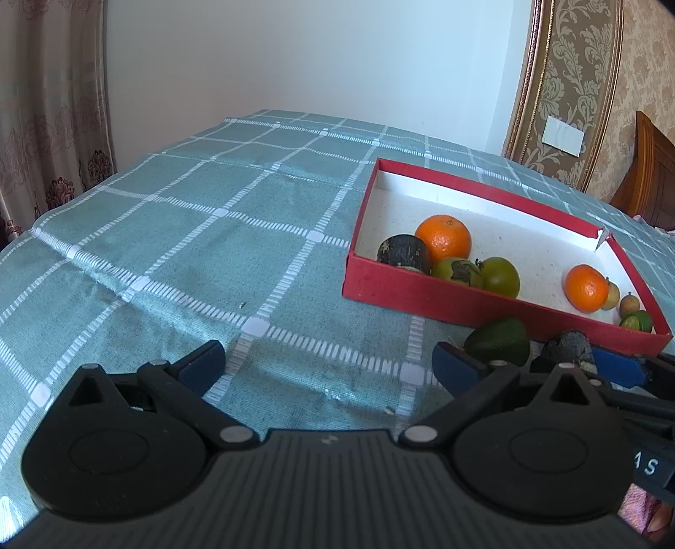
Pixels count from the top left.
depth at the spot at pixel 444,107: 0.77 meters
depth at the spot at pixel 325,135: 0.50 meters
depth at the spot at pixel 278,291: 0.20 meters
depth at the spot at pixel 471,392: 0.08 meters
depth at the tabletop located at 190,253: 0.22 meters
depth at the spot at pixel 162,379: 0.08 meters
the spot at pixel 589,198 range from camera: 0.52 meters
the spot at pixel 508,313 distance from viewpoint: 0.17 meters
